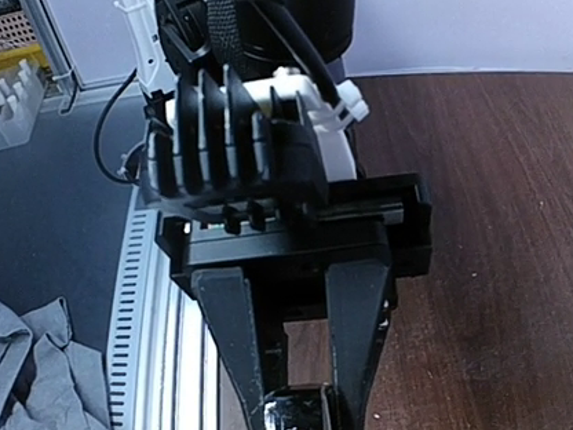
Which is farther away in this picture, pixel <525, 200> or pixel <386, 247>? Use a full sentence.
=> From the camera's viewpoint, the farther of pixel <525, 200> and pixel <386, 247> is pixel <525, 200>.
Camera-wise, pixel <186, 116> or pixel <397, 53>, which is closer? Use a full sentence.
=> In this photo, of pixel <186, 116> and pixel <397, 53>, the one closer to the camera is pixel <186, 116>.
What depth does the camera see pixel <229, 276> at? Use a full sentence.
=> Pixel <229, 276> is at a depth of 15.1 cm.
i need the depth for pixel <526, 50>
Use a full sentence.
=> Relative to the camera, pixel <526, 50> sits at a depth of 72.8 cm.
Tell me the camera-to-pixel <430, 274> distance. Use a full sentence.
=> Along the camera's viewing axis, pixel <430, 274> is 50.4 cm out.
